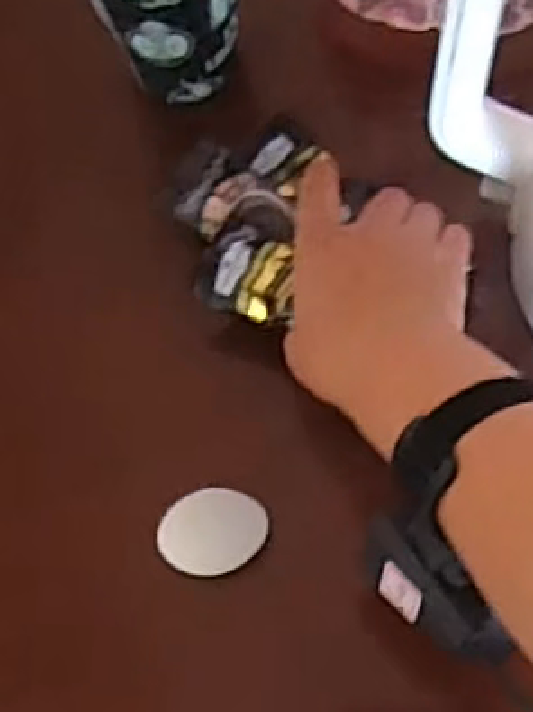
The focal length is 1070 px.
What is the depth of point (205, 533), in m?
0.51
